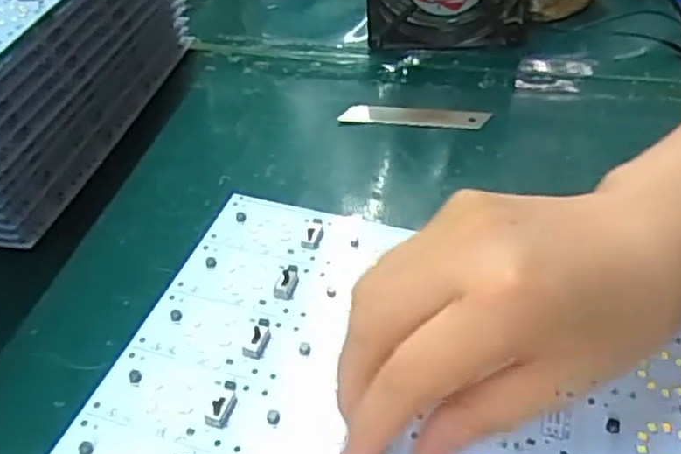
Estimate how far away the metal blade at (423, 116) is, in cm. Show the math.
Edge pixels: (340, 114), (488, 122)
True size ≈ 10.1 cm
Size in pixels = sqrt((488 - 340)^2 + (122 - 114)^2) = 148 px
Focal length ≈ 670 px
Depth = focal length * true size / size in pixels = 670 * 10.1 / 148 = 45.7 cm
